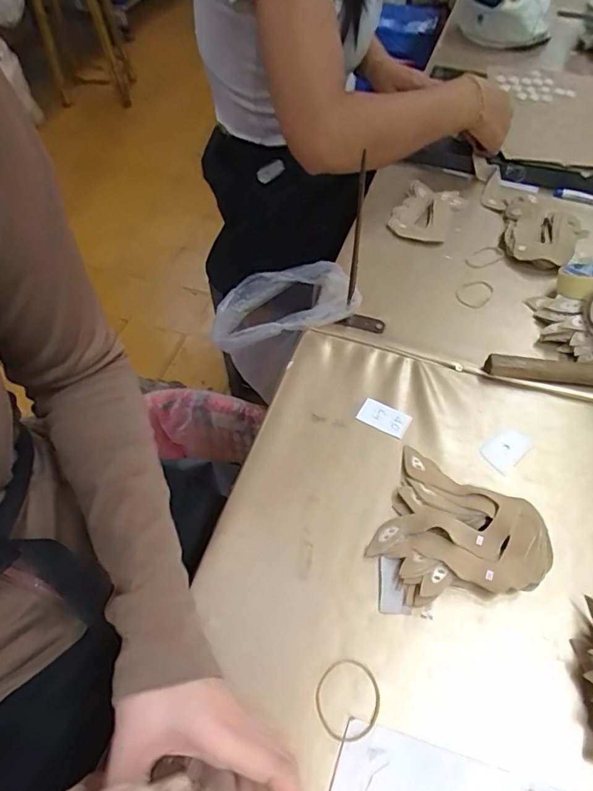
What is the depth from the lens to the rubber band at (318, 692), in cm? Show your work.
Edges: (347, 658), (347, 744)
Actual size parallel to the image plane ≈ 6.2 cm
Apparent size = 744 − 658 = 86 px
Focal length ≈ 500 px
Distance = focal length × actual size / apparent size = 500 × 6.2 / 86 = 36.0 cm
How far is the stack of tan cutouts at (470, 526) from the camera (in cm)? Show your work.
Edges: (392, 495), (551, 568)
Actual size parallel to the image plane ≈ 14.6 cm
Apparent size = √((551 − 392)² + (568 − 495)²) = 175 px
Distance = focal length × actual size / apparent size = 500 × 14.6 / 175 = 41.7 cm
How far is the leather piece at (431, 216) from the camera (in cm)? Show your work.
Edges: (448, 191), (416, 243)
Actual size parallel to the image plane ≈ 8.5 cm
Apparent size = √((448 − 416)² + (243 − 191)²) = 61 px
Distance = focal length × actual size / apparent size = 500 × 8.5 / 61 = 69.7 cm
